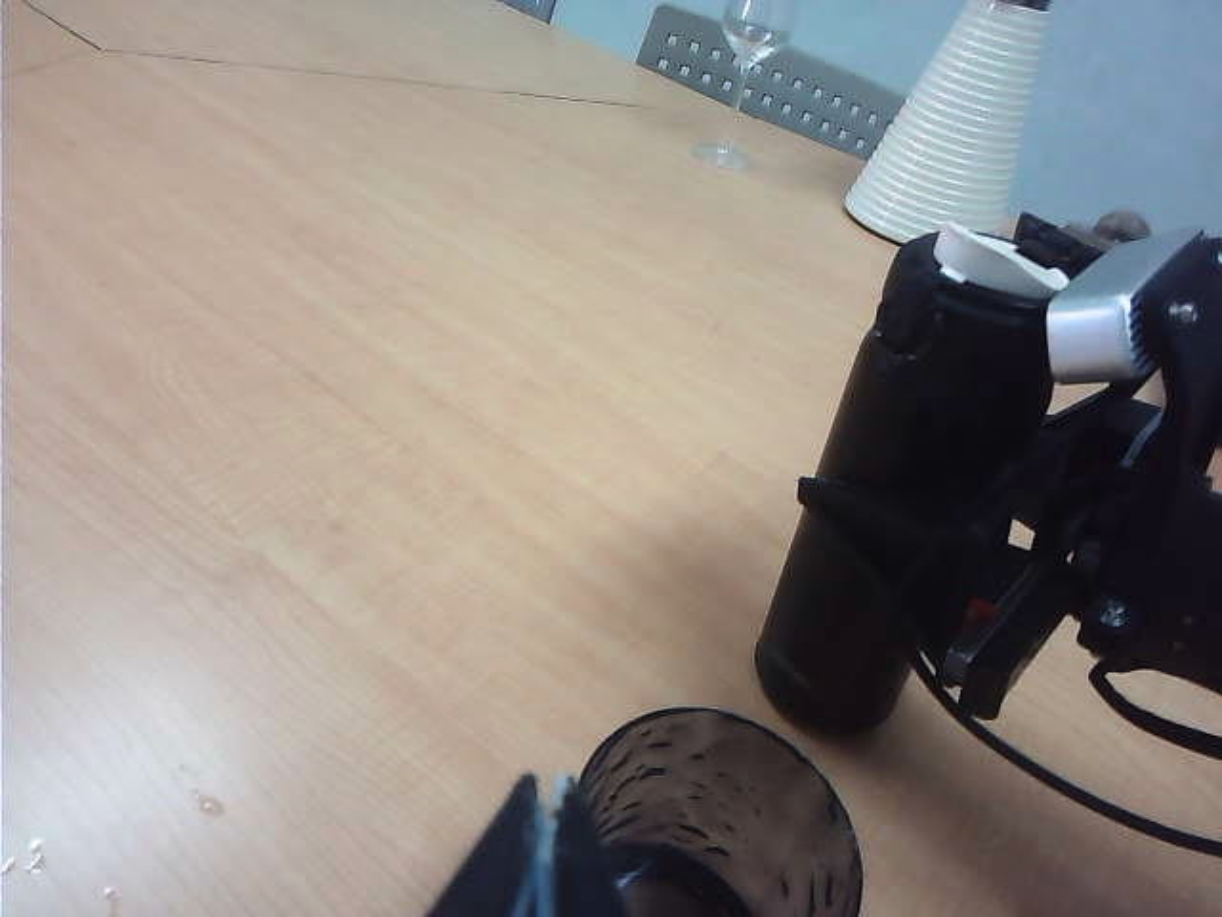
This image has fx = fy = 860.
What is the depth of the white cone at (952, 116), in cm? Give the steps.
True span ≈ 12.0 cm
Edge pixels: (913, 92), (1017, 157)
Apparent span = √((1017 - 913)² + (157 - 92)²) = 123 px
Distance from the camera = focal length × true span / apparent span = 860 × 12.0 / 123 = 83.9 cm
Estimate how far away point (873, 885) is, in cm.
32.2
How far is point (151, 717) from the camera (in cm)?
31.6
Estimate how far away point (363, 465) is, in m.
0.448
